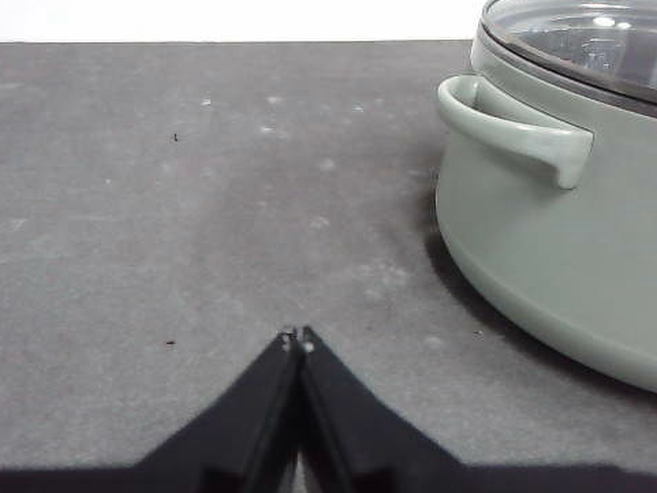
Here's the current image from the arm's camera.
Input: I need to know if the spot at pixel 316,447 is closer than 20 centimetres to the camera.
Output: Yes.
Input: Quick one: depth of the spot at pixel 108,88 in cm? A rough figure will do. Reply in plain English.
Output: 58 centimetres or so.
Input: Please report the distance between the lens and the steamer seen at 588,236. Answer in cm. A rough figure will do. Reply in plain English.
Output: 25 centimetres, roughly.
Input: Give the 3D distance separating the spot at pixel 257,489 and the steamer seen at 588,236. Answer in cm. A rough figure will do. Reply in plain English.
Output: Looks like 21 centimetres.
